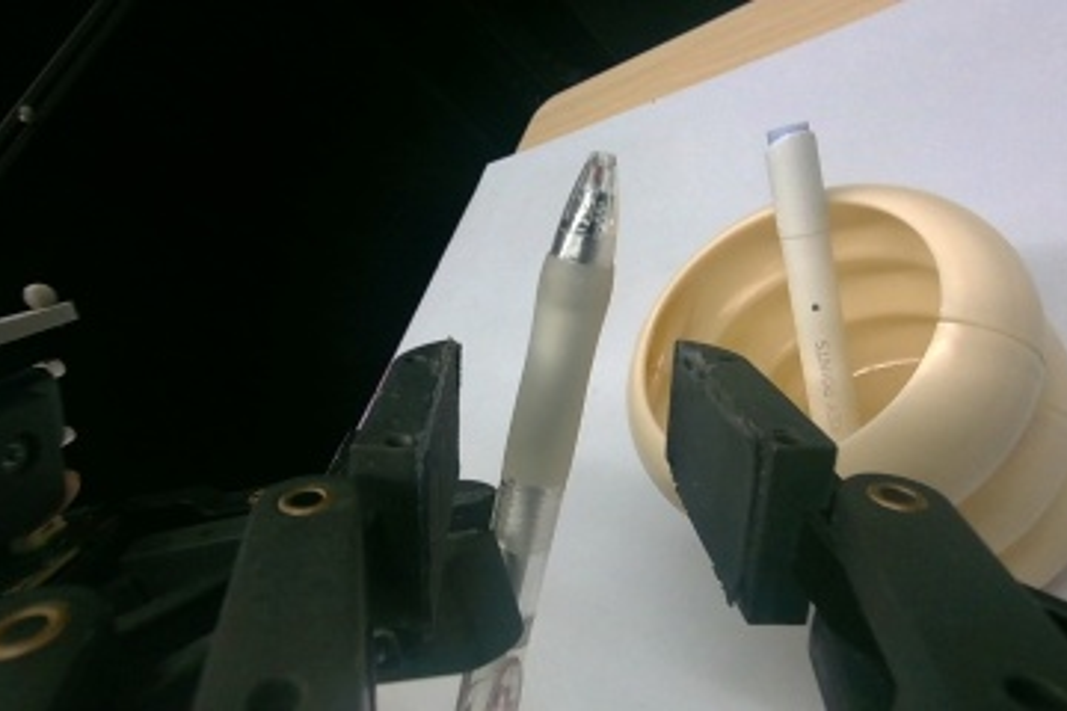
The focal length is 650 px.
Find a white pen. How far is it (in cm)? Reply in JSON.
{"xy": [576, 271], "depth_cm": 9.7}
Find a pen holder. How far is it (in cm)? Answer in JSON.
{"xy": [979, 422], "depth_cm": 12.8}
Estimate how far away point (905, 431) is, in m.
0.128
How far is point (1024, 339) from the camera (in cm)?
12.9
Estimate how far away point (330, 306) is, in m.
1.318
